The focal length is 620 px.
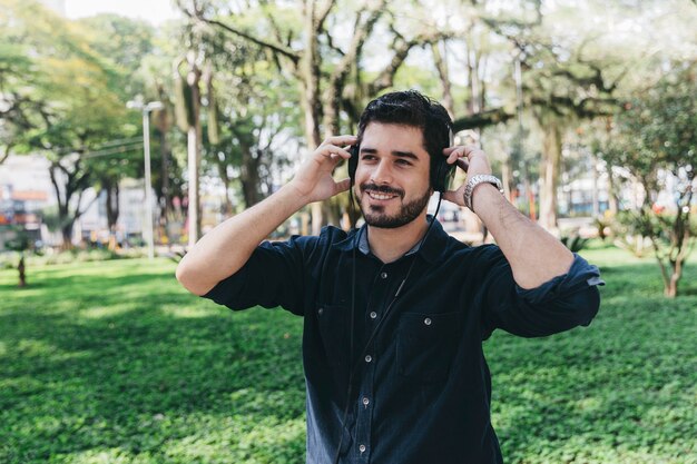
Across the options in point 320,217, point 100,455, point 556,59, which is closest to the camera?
point 100,455

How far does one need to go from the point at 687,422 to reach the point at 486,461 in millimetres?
3208

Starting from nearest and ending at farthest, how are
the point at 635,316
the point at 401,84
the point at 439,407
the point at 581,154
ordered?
the point at 439,407 → the point at 635,316 → the point at 401,84 → the point at 581,154

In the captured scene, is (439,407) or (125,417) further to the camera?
(125,417)

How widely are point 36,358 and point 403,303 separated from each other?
6.60 metres

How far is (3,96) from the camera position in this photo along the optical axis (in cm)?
2139

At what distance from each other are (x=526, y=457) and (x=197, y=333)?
5292 mm

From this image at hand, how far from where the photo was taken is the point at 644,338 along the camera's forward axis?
21.9 feet

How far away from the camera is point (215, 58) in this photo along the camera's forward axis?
14242 millimetres

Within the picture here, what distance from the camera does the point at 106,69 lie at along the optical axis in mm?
23000

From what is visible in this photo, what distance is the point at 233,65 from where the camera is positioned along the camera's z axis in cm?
1430

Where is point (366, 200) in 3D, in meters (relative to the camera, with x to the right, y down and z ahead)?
(0.05, -0.08, 1.62)

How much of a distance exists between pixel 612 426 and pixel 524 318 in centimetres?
312

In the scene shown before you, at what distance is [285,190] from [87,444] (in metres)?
3.38

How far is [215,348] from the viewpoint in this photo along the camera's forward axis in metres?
7.09

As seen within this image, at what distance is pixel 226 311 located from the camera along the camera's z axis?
9891 millimetres

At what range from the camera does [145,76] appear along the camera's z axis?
25.9 meters

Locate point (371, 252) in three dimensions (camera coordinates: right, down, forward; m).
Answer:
(0.06, 0.06, 1.72)

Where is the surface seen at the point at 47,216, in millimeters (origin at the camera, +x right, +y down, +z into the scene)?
(-15940, -825, 32781)

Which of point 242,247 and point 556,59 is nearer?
point 242,247

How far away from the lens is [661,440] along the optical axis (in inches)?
151

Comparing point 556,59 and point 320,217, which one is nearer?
point 320,217

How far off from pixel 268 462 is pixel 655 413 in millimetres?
2674
